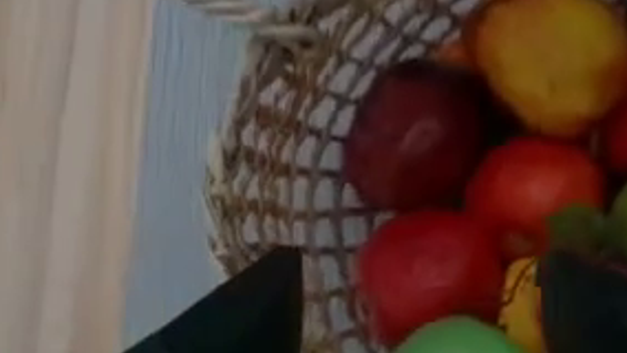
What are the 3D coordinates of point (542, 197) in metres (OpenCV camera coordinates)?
(0.117, 0.011, 0.356)

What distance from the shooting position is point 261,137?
1.070 feet

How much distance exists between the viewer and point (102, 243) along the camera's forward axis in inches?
19.26

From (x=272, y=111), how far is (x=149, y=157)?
0.20 m

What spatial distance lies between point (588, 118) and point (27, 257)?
372 mm

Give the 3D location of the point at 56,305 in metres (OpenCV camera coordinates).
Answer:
(-0.166, 0.084, 0.479)

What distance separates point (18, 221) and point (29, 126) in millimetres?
74

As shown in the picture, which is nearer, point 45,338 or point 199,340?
point 199,340

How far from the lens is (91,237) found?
493 millimetres

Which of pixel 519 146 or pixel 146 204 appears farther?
pixel 146 204

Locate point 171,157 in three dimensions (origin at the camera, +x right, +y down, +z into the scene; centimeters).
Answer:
(-9.7, -1.3, 50.2)

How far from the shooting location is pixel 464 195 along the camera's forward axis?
39.3cm

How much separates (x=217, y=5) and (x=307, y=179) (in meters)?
0.15

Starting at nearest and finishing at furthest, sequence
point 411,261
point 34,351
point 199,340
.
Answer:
1. point 199,340
2. point 411,261
3. point 34,351

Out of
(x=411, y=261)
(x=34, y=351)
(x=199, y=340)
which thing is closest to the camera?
(x=199, y=340)

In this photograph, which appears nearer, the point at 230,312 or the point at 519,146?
the point at 230,312

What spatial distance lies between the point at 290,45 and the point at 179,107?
0.24 metres

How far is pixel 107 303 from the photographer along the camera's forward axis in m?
0.47

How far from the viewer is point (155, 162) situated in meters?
0.50

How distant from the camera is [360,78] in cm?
41.4

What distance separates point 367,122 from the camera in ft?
1.27

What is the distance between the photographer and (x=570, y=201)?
0.35 metres

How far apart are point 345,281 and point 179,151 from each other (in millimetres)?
166
